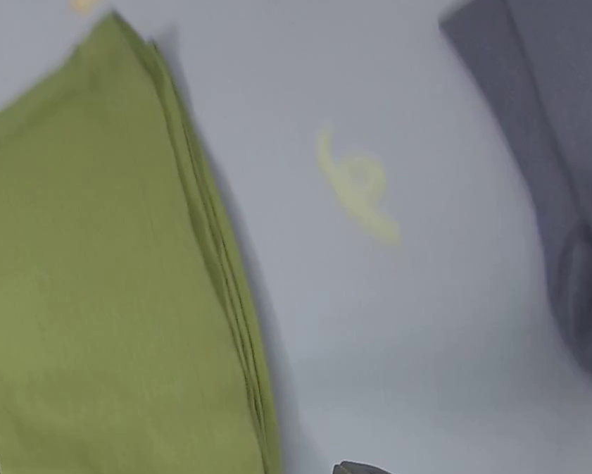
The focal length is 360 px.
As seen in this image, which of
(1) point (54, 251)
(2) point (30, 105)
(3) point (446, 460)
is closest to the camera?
(3) point (446, 460)

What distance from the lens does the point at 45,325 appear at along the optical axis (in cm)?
14.5

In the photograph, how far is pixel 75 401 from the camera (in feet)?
0.444

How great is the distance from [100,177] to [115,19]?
103 mm

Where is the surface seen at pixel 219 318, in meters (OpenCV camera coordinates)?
(-0.029, 0.033, 0.143)

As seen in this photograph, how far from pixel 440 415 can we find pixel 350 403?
3.4cm

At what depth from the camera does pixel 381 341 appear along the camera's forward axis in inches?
5.40

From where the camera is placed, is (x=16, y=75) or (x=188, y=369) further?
(x=16, y=75)

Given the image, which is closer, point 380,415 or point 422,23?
point 380,415

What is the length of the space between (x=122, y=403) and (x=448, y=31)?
215 millimetres

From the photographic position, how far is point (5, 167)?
0.177 m

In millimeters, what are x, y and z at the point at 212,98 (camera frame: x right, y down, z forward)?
(-36, -67, 170)

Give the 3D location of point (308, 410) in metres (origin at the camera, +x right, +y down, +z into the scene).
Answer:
(0.008, 0.066, 0.135)

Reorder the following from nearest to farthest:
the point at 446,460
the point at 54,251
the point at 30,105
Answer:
the point at 446,460, the point at 54,251, the point at 30,105

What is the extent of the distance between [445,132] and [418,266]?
0.177 feet

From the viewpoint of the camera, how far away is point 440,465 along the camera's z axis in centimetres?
12.4

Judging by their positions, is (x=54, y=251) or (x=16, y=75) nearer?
(x=54, y=251)

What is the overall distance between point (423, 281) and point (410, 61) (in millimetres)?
91

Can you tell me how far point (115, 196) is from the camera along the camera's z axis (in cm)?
16.0

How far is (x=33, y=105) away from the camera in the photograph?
0.603 feet

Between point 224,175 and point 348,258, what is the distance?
0.063 m

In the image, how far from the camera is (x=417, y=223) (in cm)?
14.4

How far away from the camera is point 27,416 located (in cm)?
13.5
